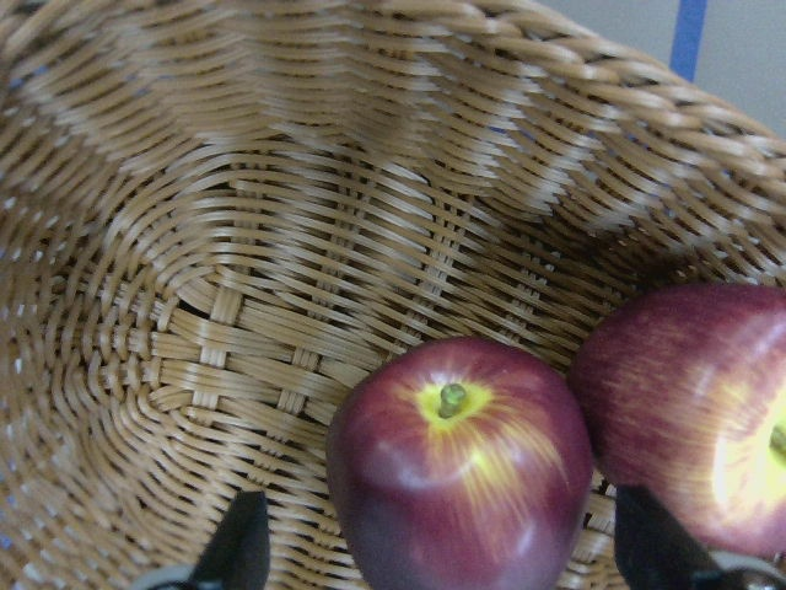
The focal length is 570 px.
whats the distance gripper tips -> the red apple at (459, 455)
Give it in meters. 0.025
